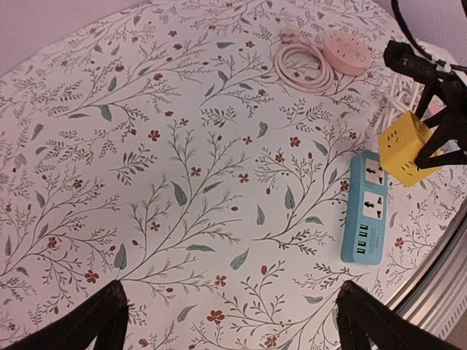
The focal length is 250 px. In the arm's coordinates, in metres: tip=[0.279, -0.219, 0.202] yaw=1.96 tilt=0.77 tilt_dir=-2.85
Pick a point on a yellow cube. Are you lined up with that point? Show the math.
Yellow cube: at (408, 146)
Going straight down, the gripper lands at: (215, 270)
Error right in the picture ≈ 0.198 m
Error up in the picture ≈ 0.119 m
Picture right, in the arm's axes = (cos(yaw), sin(yaw)) = (cos(1.96), sin(1.96)) = (-0.379, 0.925)
Picture up, in the arm's axes = (-sin(yaw), cos(yaw)) = (-0.925, -0.379)
Move = error right × picture right + error up × picture up = 0.198 × (-0.379, 0.925) + 0.119 × (-0.925, -0.379) = (-0.185, 0.138) m
Goal = tip + move = (0.279, -0.219) + (-0.185, 0.138) = (0.094, -0.081) m
Distance to move = √((-0.185)² + 0.138²) = 0.231 m
Lined up (within 0.02 m)? 0.231 ≥ 0.02, so no
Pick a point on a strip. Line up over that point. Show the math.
Strip: at (367, 206)
Going straight down, the gripper lands at: (215, 270)
Error right in the picture ≈ 0.196 m
Error up in the picture ≈ 0.073 m
Picture right, in the arm's axes = (cos(yaw), sin(yaw)) = (cos(1.96), sin(1.96)) = (-0.379, 0.925)
Picture up, in the arm's axes = (-sin(yaw), cos(yaw)) = (-0.925, -0.379)
Move = error right × picture right + error up × picture up = 0.196 × (-0.379, 0.925) + 0.073 × (-0.925, -0.379) = (-0.142, 0.154) m
Goal = tip + move = (0.279, -0.219) + (-0.142, 0.154) = (0.137, -0.065) m
Distance to move = √((-0.142)² + 0.154²) = 0.209 m
Lined up before the move (within 0.02 m)? 0.209 ≥ 0.02, so no
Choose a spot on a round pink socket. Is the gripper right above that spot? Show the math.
Round pink socket: at (346, 58)
Going straight down, the gripper lands at: (215, 270)
Error right in the picture ≈ 0.220 m
Error up in the picture ≈ 0.336 m
Picture right, in the arm's axes = (cos(yaw), sin(yaw)) = (cos(1.96), sin(1.96)) = (-0.379, 0.925)
Picture up, in the arm's axes = (-sin(yaw), cos(yaw)) = (-0.925, -0.379)
Move = error right × picture right + error up × picture up = 0.220 × (-0.379, 0.925) + 0.336 × (-0.925, -0.379) = (-0.394, 0.076) m
Goal = tip + move = (0.279, -0.219) + (-0.394, 0.076) = (-0.115, -0.143) m
Distance to move = √((-0.394)² + 0.076²) = 0.401 m
Lined up (within 0.02 m)? 0.401 ≥ 0.02, so no
